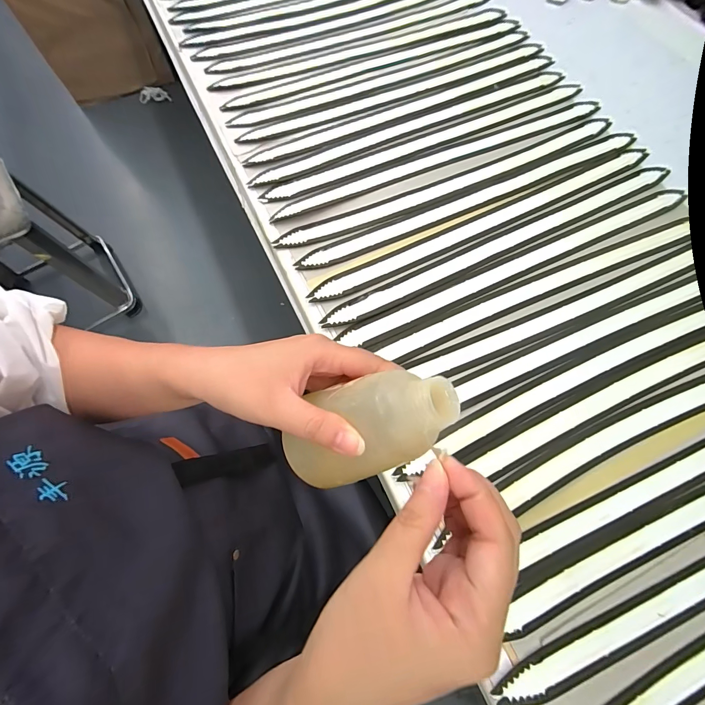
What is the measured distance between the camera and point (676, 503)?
15.07 inches

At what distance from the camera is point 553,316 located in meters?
0.469

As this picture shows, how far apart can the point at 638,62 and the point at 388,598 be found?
2.943 ft

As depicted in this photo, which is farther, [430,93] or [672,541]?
[430,93]

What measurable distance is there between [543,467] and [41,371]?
474mm

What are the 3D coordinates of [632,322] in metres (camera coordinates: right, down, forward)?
(0.352, -0.037, 0.460)

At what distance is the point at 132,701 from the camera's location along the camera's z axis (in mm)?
189

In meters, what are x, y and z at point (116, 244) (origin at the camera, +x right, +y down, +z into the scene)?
(-1.125, -0.516, 1.740)

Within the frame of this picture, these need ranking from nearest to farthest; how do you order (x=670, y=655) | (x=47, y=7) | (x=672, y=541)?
1. (x=670, y=655)
2. (x=672, y=541)
3. (x=47, y=7)

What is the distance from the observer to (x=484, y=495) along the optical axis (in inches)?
6.85

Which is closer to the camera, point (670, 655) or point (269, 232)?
point (670, 655)

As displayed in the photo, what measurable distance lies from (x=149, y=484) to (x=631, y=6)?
105.1 centimetres

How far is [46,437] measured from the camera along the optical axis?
0.237 metres

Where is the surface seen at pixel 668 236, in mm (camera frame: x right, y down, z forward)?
(432, -158, 498)

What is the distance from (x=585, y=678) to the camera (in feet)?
1.078

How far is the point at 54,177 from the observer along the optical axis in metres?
1.656

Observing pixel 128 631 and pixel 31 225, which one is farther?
pixel 31 225

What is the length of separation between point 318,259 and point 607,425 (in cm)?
40.2

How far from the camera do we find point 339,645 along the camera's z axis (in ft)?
0.530

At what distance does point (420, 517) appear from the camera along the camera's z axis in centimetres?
17.3

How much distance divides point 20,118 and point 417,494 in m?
2.262

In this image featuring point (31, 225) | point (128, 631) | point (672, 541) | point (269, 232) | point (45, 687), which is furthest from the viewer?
point (31, 225)

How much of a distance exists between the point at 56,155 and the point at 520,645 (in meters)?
2.244
